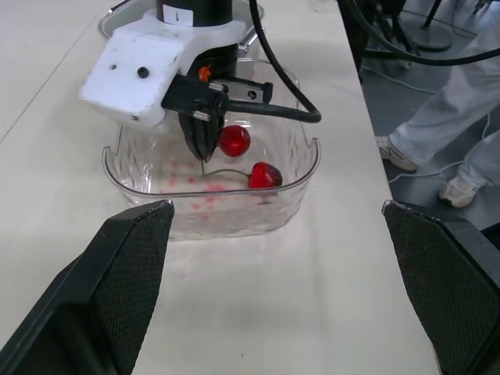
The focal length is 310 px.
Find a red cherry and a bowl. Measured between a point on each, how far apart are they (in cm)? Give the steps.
Red cherry: at (235, 137), depth ≈ 28.7 cm
Bowl: at (151, 167), depth ≈ 29.1 cm
Difference in the image plane ≈ 8.4 cm
Depth difference = 29.1 - 28.7 = 0.4 cm
Total distance = √(difference in the image plane² + depth difference²) = √(8.4² + 0.4²) = 8.4 cm
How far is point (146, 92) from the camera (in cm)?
15.4
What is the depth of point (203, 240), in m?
0.252
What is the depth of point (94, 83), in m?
0.160
